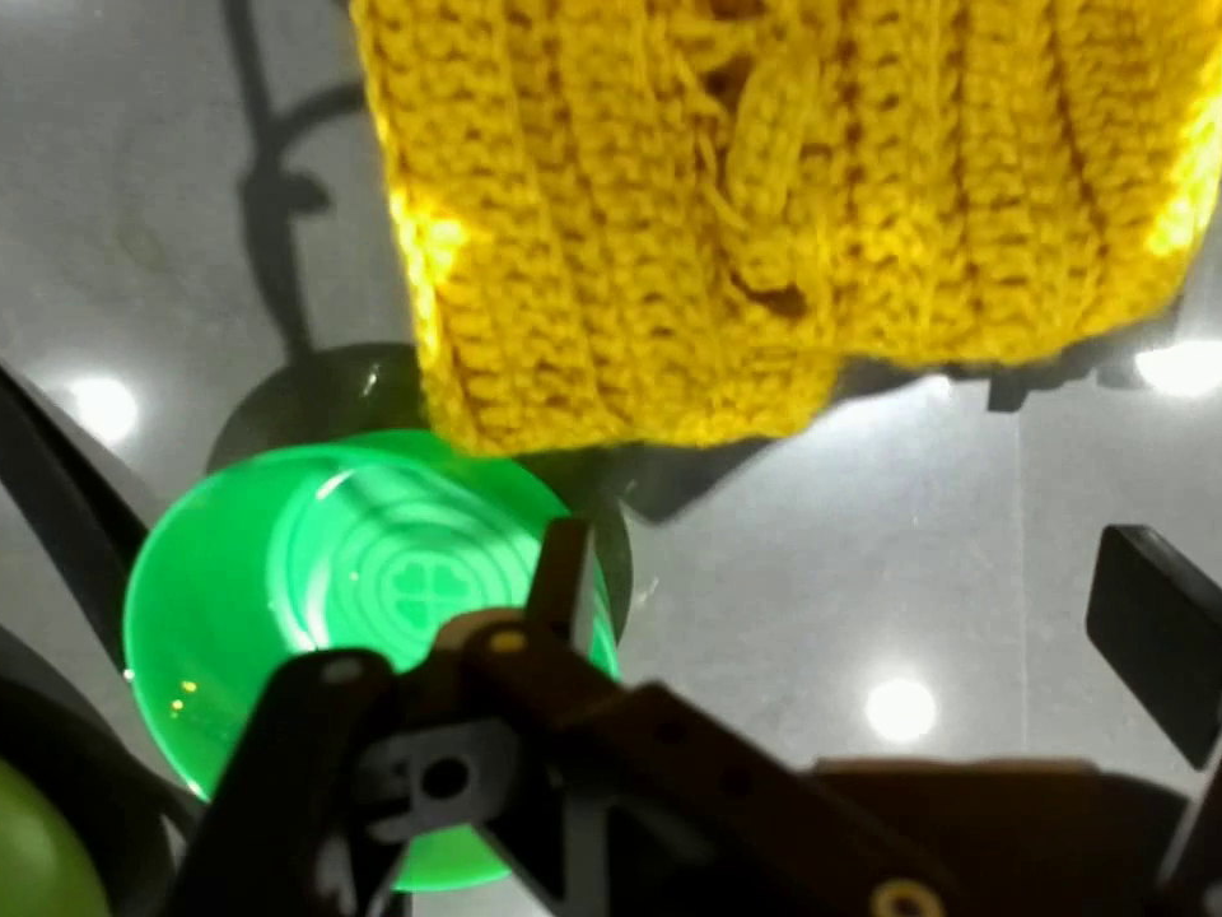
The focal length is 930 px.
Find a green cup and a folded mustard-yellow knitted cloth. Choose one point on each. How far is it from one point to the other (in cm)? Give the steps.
Green cup: at (396, 559), depth ≈ 25.0 cm
Folded mustard-yellow knitted cloth: at (803, 217), depth ≈ 17.6 cm
Difference across the image ≈ 12.3 cm
Depth difference = 25.0 − 17.6 = 7.4 cm
Straight-line distance = √(difference across the image² + depth difference²) = √(12.3² + 7.4²) = 14.4 cm
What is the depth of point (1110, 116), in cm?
17.7
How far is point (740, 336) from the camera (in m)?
0.191
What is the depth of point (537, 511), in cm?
22.4
